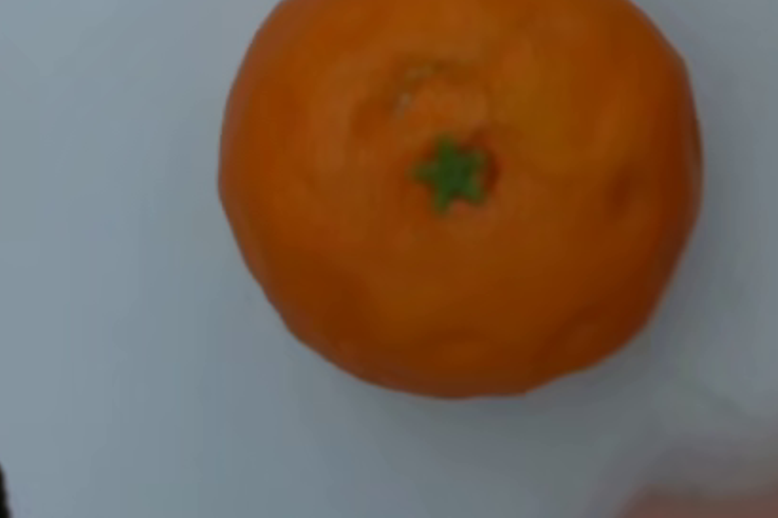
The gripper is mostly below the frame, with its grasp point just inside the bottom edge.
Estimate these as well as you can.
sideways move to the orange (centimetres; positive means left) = -0.3
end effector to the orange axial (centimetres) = 3.8
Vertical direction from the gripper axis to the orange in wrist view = up
